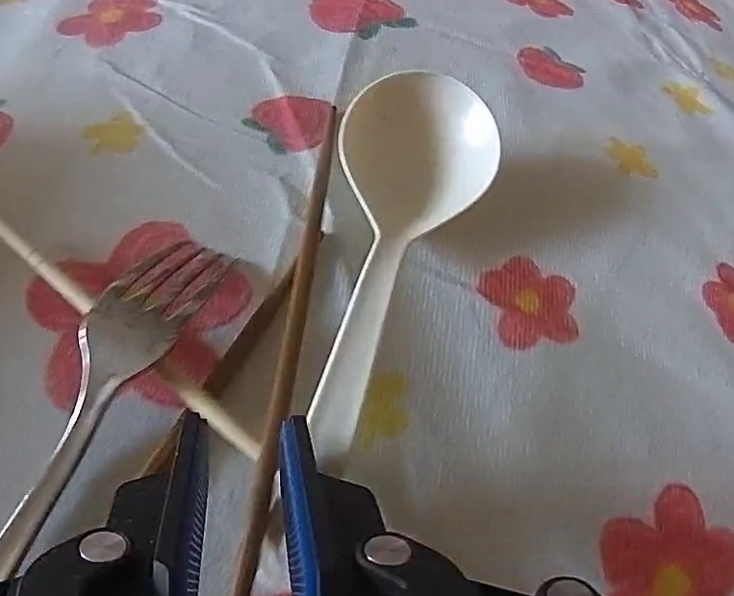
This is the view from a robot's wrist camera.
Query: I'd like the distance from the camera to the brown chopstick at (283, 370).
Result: ~16.1 centimetres
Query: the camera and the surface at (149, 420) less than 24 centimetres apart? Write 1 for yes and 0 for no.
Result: 1
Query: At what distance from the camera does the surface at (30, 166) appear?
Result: ~19.4 centimetres
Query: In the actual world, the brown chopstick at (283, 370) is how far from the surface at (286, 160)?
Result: ~8.5 centimetres
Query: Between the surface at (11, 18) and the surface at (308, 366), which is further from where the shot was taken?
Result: the surface at (11, 18)
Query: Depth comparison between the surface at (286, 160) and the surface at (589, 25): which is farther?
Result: the surface at (589, 25)
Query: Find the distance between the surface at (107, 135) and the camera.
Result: ~20.7 centimetres
